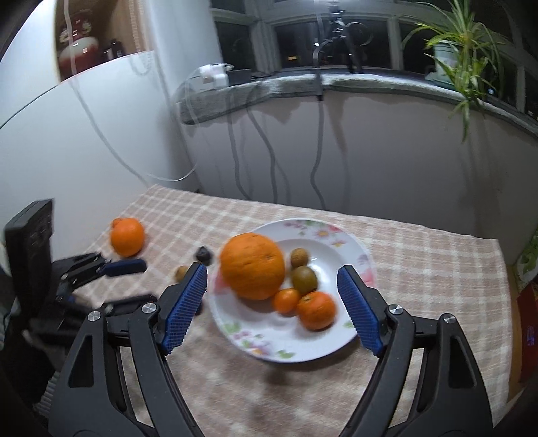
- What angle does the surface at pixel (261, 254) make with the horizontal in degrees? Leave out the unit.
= 41
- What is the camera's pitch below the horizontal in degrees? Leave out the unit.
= 40
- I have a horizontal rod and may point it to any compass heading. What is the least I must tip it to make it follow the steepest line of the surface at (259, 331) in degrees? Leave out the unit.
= 40
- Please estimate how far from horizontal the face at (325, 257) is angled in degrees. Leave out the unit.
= 32
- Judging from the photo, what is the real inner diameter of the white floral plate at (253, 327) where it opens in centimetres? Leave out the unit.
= 16.7
